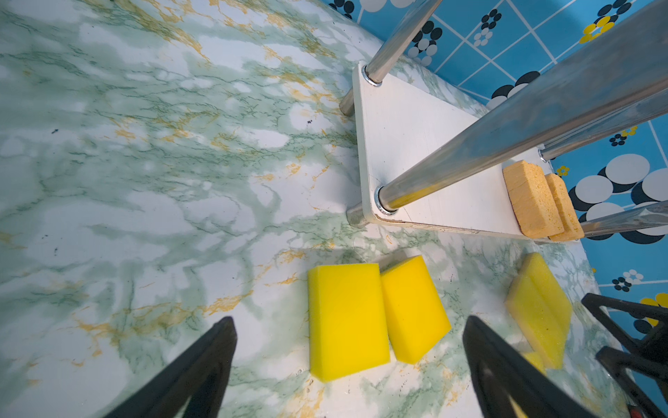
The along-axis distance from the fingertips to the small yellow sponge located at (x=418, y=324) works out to 11 cm.
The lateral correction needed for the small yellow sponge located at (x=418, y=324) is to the right.
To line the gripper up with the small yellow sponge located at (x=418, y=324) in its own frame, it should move 8 cm right and 15 cm down.
